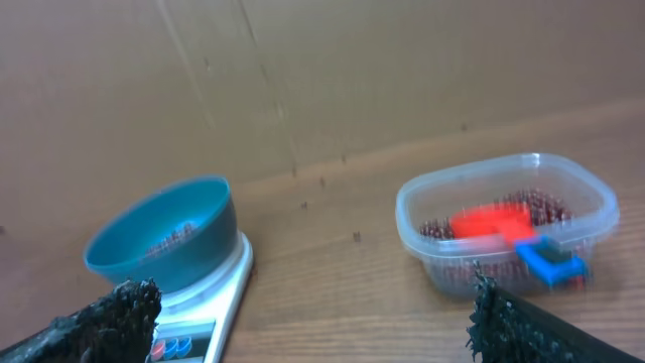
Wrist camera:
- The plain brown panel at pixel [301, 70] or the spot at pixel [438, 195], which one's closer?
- the spot at pixel [438, 195]
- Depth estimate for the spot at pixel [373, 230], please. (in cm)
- 40.3 cm
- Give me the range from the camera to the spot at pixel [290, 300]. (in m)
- 0.341 m
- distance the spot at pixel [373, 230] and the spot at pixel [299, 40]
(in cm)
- 33.9 cm
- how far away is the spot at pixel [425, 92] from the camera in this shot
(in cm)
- 55.5 cm
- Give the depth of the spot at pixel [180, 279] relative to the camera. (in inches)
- 12.9 in
